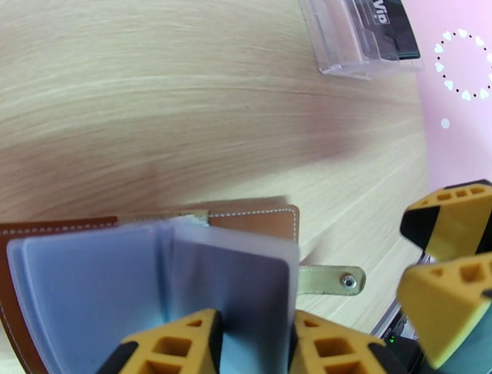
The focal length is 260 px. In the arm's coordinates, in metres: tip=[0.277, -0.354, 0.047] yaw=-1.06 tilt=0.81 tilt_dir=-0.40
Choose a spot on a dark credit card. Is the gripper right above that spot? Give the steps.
Dark credit card: pixel (391, 24)
Where the gripper would land: (254, 319)
Error right in the picture ≈ 0.137 m
Error up in the picture ≈ 0.191 m
Picture right, in the arm's axes = (cos(yaw), sin(yaw)) = (cos(-1.06), sin(-1.06)) = (0.489, -0.872)
Picture up, in the arm's axes = (-sin(yaw), cos(yaw)) = (0.872, 0.489)
Move = error right · picture right + error up · picture up = 0.137 · (0.489, -0.872) + 0.191 · (0.872, 0.489) = (0.234, -0.026) m
New position = tip + move = (0.277, -0.354) + (0.234, -0.026) = (0.511, -0.380) m
Length of the move = √(0.234² + (-0.026)²) = 0.235 m
Lined up (within 0.02 m)? 0.235 ≥ 0.02, so no
